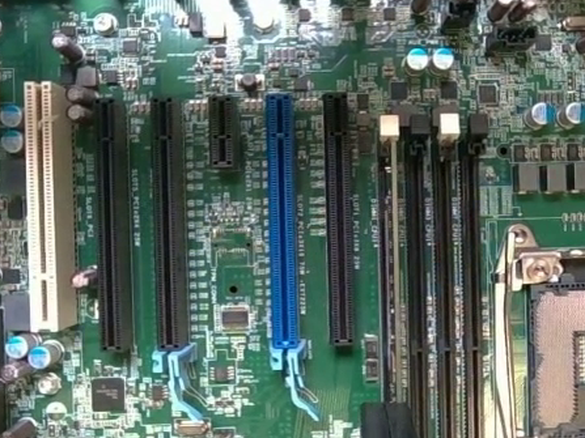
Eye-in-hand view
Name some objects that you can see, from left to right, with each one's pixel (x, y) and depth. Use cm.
- cylindrical capacitor: [17, 347], 18.1 cm
- white expansion slot: [49, 152], 17.6 cm
- cylindrical capacitor: [49, 353], 18.2 cm
- cylindrical capacitor: [68, 49], 18.1 cm
- black expansion slot: [113, 178], 18.2 cm
- black expansion slot: [168, 161], 18.4 cm
- black expansion slot: [338, 147], 18.5 cm
- cylindrical capacitor: [416, 60], 18.6 cm

